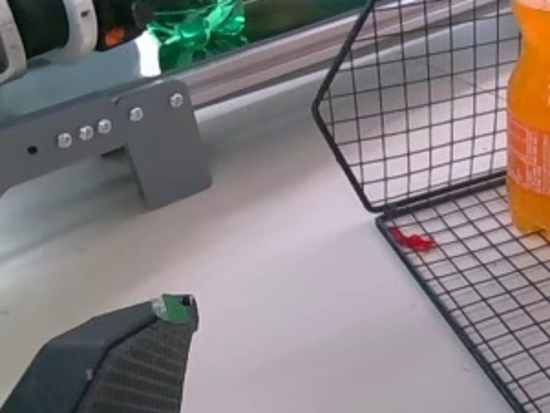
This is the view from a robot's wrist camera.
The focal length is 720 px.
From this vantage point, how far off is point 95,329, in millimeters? 83
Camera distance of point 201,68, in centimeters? 43.1
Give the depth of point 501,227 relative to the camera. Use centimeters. 35.9
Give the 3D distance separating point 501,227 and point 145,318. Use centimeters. 30.1
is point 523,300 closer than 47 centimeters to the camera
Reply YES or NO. YES
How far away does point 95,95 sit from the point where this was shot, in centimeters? 40.3
